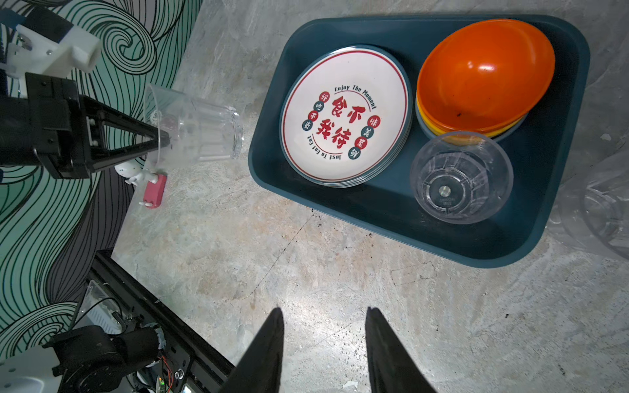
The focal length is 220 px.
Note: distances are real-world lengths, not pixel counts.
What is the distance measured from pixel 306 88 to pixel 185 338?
47.8 cm

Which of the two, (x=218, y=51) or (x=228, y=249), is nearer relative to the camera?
(x=228, y=249)

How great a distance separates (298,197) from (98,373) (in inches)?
14.72

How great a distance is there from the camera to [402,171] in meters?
0.313

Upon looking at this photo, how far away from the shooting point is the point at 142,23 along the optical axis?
525 millimetres

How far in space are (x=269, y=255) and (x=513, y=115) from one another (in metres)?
0.361

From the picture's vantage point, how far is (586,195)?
240 mm

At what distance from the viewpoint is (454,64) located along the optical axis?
0.807 ft

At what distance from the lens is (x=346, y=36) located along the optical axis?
326 mm

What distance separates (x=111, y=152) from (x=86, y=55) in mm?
98

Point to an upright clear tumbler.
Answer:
(461,177)

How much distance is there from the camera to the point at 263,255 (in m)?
0.381

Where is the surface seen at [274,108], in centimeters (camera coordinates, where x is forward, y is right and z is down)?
(35.1, -7.8, -12.6)

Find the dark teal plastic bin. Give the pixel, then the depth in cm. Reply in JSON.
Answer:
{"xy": [374, 210], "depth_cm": 31.7}

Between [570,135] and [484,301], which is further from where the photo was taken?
[484,301]

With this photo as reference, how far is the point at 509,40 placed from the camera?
0.218 meters

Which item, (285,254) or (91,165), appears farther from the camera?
(285,254)

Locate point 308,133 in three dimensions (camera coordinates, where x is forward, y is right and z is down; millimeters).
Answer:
(352, -23, -89)

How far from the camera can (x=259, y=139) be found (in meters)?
0.339
